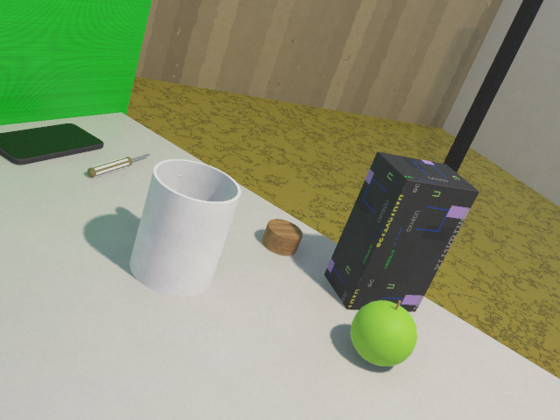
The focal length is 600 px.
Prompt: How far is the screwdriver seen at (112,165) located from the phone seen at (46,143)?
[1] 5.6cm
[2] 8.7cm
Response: [2]

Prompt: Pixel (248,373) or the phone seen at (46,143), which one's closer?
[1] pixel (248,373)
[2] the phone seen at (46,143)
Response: [1]

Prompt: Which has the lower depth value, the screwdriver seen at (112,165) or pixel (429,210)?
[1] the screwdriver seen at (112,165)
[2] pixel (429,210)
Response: [2]

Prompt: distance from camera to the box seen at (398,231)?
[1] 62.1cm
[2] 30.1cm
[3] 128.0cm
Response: [1]

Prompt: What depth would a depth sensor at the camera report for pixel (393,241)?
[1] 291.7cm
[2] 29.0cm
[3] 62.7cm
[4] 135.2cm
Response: [3]

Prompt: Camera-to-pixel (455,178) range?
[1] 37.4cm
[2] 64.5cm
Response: [2]

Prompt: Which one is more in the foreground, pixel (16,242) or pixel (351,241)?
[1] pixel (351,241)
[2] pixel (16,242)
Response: [2]

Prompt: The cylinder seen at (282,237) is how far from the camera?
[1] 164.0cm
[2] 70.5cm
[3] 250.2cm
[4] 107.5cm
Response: [2]

